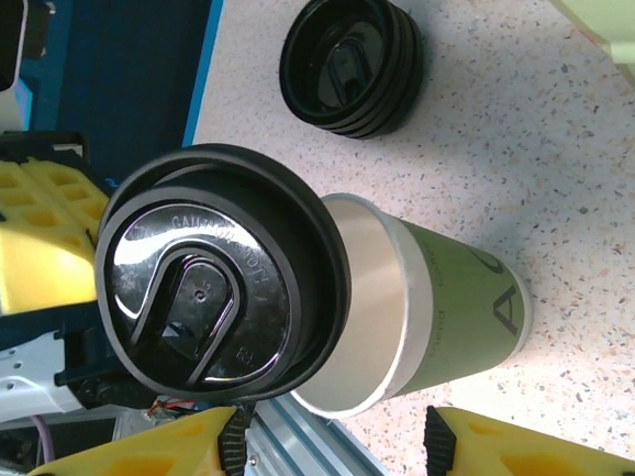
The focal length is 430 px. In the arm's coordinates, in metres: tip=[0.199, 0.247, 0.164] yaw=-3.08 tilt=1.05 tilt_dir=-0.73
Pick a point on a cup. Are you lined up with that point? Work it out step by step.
Cup: pixel (439, 312)
Spot straight below the gripper: (606, 390)
Offset right in the picture ≈ -0.018 m
Offset up in the picture ≈ 0.031 m
Picture right, in the arm's axes = (cos(yaw), sin(yaw)) = (cos(-3.08), sin(-3.08)) = (-0.998, -0.062)
Picture up, in the arm's axes = (-sin(yaw), cos(yaw)) = (0.062, -0.998)
Move = offset right × picture right + offset up × picture up = -0.018 × (-0.998, -0.062) + 0.031 × (0.062, -0.998) = (0.020, -0.030) m
New position = tip + move = (0.199, 0.247) + (0.020, -0.030) = (0.219, 0.217) m
Length of the move = √(0.020² + (-0.030)²) = 0.036 m
Lined up (within 0.02 m)? 0.036 ≥ 0.02, so no
